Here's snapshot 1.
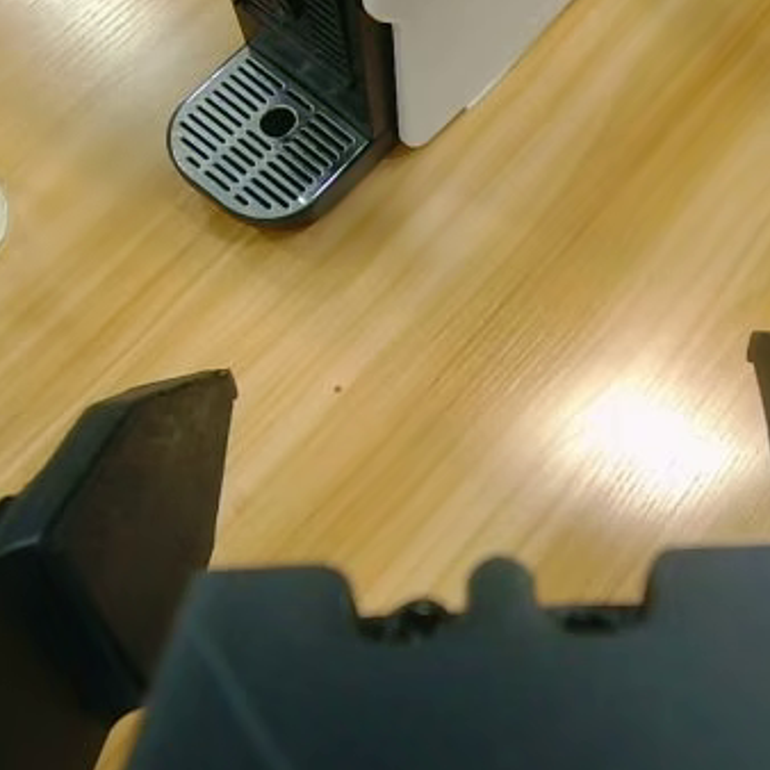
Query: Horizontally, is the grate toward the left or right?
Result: left
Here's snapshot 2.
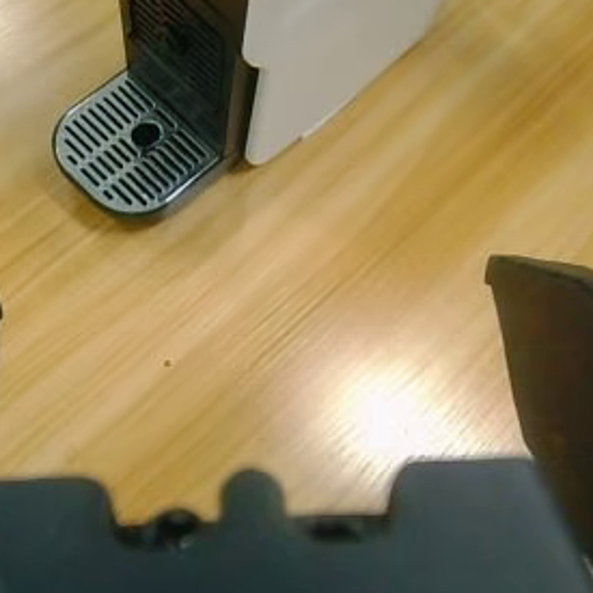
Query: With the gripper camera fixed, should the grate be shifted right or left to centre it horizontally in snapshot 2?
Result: right
